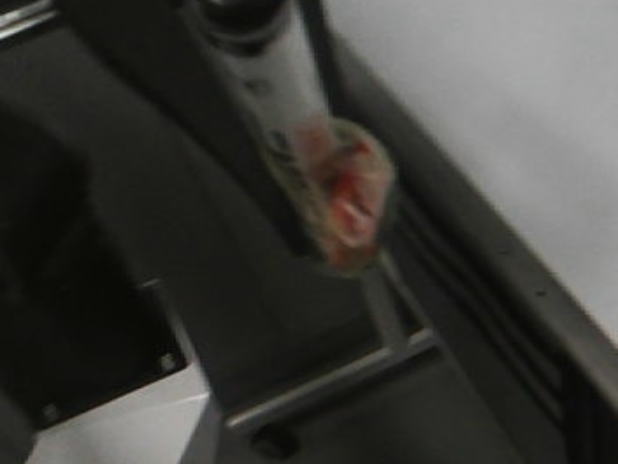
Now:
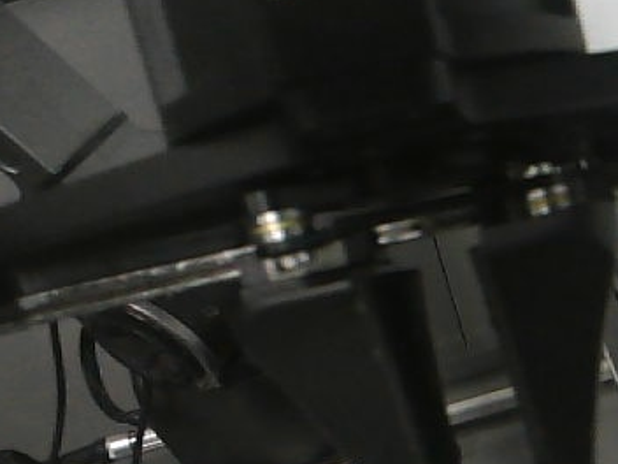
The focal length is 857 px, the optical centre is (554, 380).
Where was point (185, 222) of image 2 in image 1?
moved
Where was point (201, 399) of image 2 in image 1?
[8, 319]
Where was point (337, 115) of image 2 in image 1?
moved
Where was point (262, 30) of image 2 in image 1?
moved
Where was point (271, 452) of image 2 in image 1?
[90, 367]
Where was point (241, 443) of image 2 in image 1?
[59, 360]
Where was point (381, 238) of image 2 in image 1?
moved
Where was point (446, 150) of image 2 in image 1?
moved
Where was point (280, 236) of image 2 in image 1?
out of view
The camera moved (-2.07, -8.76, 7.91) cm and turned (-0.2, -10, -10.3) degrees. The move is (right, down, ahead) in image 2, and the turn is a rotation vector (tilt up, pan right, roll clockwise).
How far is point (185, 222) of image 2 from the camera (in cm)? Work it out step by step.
Same point in image 1: it moved, so can't triangulate
Depth ≈ 12.5 cm
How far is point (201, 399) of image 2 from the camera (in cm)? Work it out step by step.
Same point in image 1: (8, 319)
Lens distortion: small
Corrected for the turn = (8, 319) rotated by (0.2, 10, 10.3) degrees = (216, 246)
Disparity in y = 246 - 399 = -153 px
Pixels from centre = 246 - 380 = -134 px
Depth = (focal length * move down - pixels from centre * move ahead) / disparity = (857 * (-8.76) - (-134) * 7.91) / (-153) = (-7507.32 - (-1059.94)) / (-153) = -6447.38 / (-153) = 42.1 cm
